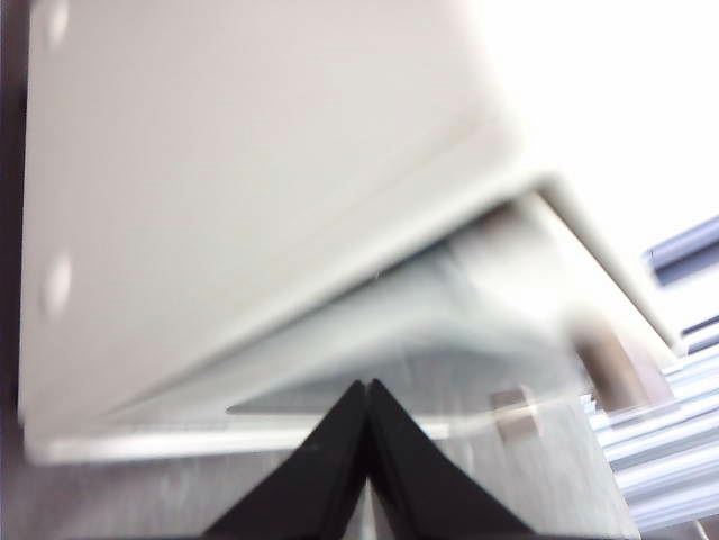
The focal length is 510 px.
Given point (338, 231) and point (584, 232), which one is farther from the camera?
point (584, 232)

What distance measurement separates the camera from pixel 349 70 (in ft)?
0.371

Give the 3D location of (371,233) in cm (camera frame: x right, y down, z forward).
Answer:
(0.1, -0.7, 10.3)

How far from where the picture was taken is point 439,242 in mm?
113

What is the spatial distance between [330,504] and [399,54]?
0.283 ft

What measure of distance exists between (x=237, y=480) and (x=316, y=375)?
0.119 m

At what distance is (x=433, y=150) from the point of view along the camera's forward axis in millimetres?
98

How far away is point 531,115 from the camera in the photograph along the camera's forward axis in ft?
0.296

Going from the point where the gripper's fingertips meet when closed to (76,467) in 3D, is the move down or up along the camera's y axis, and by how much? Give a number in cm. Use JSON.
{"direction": "down", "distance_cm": 4.8}

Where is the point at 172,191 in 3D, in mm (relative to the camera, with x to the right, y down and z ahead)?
(-54, -22, 141)

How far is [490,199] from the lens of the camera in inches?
3.87

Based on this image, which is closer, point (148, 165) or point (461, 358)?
point (148, 165)

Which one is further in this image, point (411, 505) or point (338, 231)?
point (338, 231)

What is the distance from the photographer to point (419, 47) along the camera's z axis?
10.4 centimetres

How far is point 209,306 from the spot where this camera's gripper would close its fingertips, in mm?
45

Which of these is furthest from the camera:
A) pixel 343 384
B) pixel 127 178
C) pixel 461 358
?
pixel 461 358

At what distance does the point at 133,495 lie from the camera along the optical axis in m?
0.215

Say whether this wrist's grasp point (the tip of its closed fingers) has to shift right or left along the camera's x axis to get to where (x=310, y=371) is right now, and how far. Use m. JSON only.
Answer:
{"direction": "left", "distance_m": 0.020}

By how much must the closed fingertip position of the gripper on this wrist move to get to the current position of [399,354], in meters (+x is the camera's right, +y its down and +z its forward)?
(0.011, 0.002, 0.065)

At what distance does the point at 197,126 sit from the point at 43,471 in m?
0.146

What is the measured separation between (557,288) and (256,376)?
9.8 centimetres

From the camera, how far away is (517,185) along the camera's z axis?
0.098 m

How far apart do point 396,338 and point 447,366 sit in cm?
7.0

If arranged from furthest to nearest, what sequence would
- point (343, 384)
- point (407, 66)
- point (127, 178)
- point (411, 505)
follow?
point (343, 384)
point (127, 178)
point (407, 66)
point (411, 505)

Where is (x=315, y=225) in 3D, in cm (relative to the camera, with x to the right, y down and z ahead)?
(-1.1, -1.0, 11.1)

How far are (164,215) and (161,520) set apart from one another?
0.490 ft

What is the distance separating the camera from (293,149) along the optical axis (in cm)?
11.8
